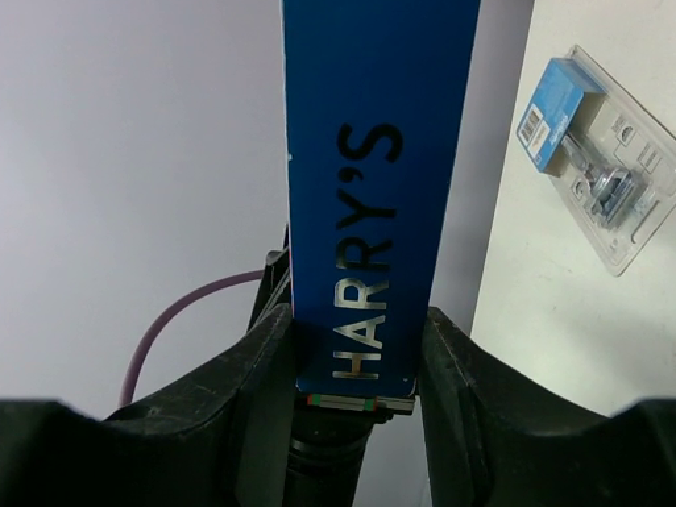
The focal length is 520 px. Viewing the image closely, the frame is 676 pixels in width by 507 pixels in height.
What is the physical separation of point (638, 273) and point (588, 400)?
0.11 m

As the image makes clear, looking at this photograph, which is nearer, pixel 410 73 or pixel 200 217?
pixel 410 73

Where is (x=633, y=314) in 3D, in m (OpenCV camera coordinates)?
(0.211, 0.043, 0.361)

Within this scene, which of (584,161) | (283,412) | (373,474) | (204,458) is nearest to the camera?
(204,458)

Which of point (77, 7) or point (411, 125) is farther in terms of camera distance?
point (77, 7)

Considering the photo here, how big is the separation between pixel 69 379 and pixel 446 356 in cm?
58.6

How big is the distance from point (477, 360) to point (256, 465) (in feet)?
0.15

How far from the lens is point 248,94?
53.7 cm

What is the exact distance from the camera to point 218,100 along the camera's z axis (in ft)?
1.75

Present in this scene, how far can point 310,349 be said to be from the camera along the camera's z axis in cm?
13.4

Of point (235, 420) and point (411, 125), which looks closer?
point (235, 420)

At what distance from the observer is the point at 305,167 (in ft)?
0.34

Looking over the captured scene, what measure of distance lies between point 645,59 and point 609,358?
22.3 centimetres

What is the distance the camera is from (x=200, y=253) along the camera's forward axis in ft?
1.87

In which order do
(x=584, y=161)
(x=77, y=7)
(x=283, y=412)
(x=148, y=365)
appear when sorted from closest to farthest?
1. (x=283, y=412)
2. (x=584, y=161)
3. (x=77, y=7)
4. (x=148, y=365)

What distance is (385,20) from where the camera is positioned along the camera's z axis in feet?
0.29

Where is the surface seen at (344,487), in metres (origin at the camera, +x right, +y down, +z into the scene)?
(0.004, 0.128, 0.285)

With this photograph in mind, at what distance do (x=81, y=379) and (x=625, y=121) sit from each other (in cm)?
59.0

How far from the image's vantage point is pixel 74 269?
55.0 centimetres

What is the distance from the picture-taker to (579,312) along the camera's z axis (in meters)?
0.42

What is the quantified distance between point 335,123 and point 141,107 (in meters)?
0.48

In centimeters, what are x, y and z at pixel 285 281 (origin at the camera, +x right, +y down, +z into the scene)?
(-2.4, 1.3, 24.3)

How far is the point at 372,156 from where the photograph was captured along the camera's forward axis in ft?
0.34
